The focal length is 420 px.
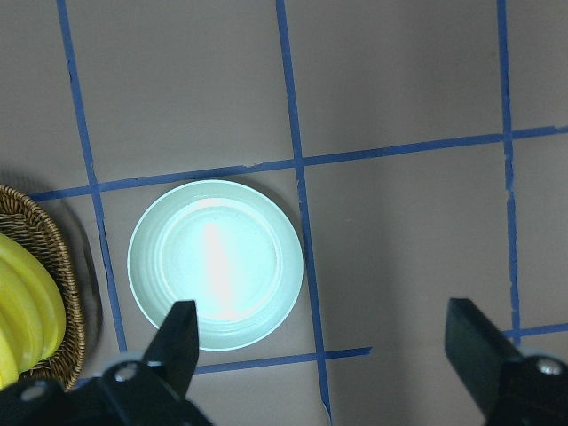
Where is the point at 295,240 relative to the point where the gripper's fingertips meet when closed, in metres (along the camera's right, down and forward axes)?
(-0.006, -0.006, 0.309)

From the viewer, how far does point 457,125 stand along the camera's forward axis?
46.9cm

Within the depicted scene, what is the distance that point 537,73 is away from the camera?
0.461 metres

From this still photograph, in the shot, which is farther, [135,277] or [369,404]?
[369,404]

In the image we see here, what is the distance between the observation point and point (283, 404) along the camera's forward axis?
0.517 metres

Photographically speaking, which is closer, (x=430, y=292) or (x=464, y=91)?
(x=464, y=91)

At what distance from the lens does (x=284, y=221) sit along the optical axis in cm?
46.4

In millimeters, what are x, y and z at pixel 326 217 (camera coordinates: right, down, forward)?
(41, 8, 484)

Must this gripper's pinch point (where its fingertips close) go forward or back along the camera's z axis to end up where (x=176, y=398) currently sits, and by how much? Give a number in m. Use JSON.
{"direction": "back", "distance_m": 0.072}

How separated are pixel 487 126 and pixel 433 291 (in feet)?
0.658

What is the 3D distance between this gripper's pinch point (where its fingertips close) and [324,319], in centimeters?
35.5

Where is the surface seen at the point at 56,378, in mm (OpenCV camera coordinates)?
(-276, 196, 485)

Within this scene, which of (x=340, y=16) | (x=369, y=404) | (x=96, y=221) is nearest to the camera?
(x=340, y=16)

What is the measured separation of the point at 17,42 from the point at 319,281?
435 millimetres

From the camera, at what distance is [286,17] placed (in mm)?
454

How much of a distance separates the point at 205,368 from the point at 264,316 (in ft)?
0.342

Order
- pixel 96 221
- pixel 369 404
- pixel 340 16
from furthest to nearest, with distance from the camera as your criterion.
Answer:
1. pixel 369 404
2. pixel 96 221
3. pixel 340 16

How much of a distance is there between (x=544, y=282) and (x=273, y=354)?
33.6cm

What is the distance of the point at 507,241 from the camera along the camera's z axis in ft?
1.598

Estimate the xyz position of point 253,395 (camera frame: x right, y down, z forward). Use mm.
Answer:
(-47, 229, 515)

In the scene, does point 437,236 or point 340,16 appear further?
point 437,236

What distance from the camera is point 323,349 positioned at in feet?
1.662

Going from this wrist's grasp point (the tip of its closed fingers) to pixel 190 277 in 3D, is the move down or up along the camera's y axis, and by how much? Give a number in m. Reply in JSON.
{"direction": "down", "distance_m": 0.039}

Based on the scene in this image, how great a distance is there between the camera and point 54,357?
492 mm

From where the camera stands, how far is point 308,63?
460 millimetres

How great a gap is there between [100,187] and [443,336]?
17.47 inches

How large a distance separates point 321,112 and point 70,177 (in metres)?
0.298
